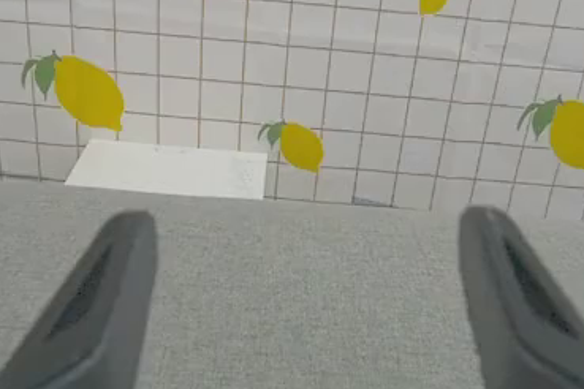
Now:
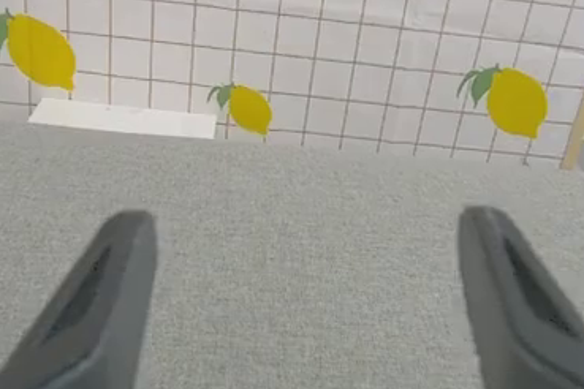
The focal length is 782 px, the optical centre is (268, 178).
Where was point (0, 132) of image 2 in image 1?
[58, 203]
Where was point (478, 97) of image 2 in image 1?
[540, 130]
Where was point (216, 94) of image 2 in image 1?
[266, 131]
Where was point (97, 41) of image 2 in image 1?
[144, 81]
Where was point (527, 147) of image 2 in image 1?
out of view
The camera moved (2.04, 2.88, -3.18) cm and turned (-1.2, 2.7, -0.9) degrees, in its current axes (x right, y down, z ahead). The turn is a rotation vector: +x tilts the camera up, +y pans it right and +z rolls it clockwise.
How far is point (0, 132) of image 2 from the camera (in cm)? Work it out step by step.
In image 1: (58, 203)
Lens distortion: small
With the camera's turn undone = (58, 203) rotated by (1.2, -2.7, 0.9) degrees = (18, 183)
Disparity in y = 183 - 132 = 51 px
Pixels from centre = 183 - 178 = 5 px
Depth = (focal length * move down - pixels from centre * move ahead) / disparity = (782 * 2.88 - 5 * (-3.18)) / 51 = (2252.16 - (-15.9)) / 51 = 2268.06 / 51 = 44.5 cm
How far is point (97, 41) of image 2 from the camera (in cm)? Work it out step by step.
In image 1: (144, 81)
Lens distortion: small
With the camera's turn undone = (144, 81) rotated by (1.2, -2.7, 0.9) degrees = (107, 61)
Disparity in y = 61 - 41 = 20 px
Pixels from centre = 61 - 178 = -117 px
Depth = (focal length * move down - pixels from centre * move ahead) / disparity = (782 * 2.88 - (-117) * (-3.18)) / 20 = (2252.16 - 372.06) / 20 = 1880.1 / 20 = 94.0 cm
